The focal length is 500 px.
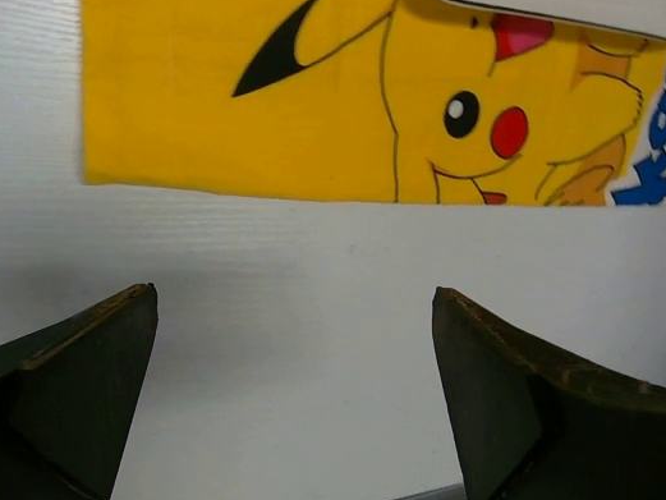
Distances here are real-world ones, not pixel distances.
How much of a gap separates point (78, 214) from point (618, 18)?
1.133ft

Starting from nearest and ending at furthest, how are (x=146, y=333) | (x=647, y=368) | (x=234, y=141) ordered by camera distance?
(x=146, y=333), (x=234, y=141), (x=647, y=368)

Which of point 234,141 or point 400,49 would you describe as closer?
point 234,141

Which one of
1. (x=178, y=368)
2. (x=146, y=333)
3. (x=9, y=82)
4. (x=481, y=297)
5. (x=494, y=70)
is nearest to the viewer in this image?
(x=146, y=333)

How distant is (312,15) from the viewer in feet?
0.87

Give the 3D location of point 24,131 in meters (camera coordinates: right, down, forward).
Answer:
(-0.143, -0.055, 0.224)

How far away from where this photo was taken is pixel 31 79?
0.721ft

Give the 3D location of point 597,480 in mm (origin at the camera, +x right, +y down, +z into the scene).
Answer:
(34, 29, 66)

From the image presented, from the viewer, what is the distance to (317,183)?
29.4 centimetres

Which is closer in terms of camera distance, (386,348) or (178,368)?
(178,368)

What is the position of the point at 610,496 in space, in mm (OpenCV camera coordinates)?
(35, 31, 65)

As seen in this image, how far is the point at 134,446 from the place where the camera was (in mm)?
291

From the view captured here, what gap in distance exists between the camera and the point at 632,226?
0.43 m

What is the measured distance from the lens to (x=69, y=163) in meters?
0.24

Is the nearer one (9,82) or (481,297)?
(9,82)

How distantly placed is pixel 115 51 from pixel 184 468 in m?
0.24

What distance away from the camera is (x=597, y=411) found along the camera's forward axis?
0.06 m

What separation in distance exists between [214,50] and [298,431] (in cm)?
24.4

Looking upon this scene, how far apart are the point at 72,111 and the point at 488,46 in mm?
248

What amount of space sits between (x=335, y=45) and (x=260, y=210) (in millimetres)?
101

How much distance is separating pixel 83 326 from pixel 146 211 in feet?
0.53

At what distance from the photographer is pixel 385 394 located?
363mm

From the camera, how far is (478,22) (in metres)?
0.31
